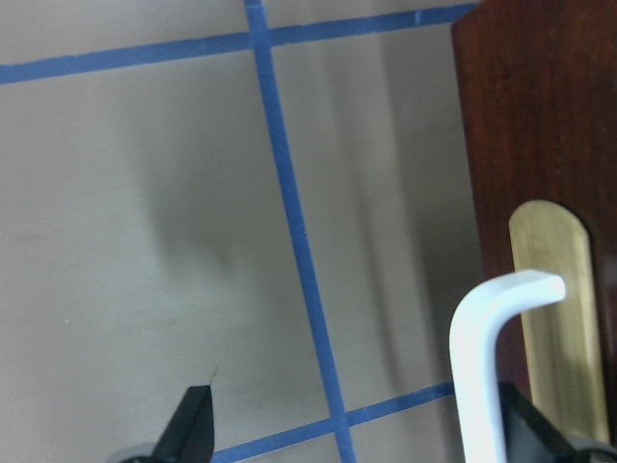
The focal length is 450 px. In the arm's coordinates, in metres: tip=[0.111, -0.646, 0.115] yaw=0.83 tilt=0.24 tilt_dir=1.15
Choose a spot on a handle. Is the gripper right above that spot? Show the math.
Handle: pixel (481, 367)
Where the gripper would land: (290, 320)
Offset right in the picture ≈ 0.035 m
Offset up in the picture ≈ 0.017 m (as if seen from straight overhead; perspective puts the point's pixel below the landing spot)
Picture right, in the arm's axes = (cos(yaw), sin(yaw)) = (cos(0.83), sin(0.83)) = (0.675, 0.738)
Picture up, in the arm's axes = (-sin(yaw), cos(yaw)) = (-0.738, 0.675)
Move = offset right × picture right + offset up × picture up = 0.035 × (0.675, 0.738) + 0.017 × (-0.738, 0.675) = (0.011, 0.037) m
New position = tip + move = (0.111, -0.646) + (0.011, 0.037) = (0.122, -0.609) m
Length of the move = √(0.011² + 0.037²) = 0.039 m
Lined up (within 0.02 m)? 0.039 ≥ 0.02, so no
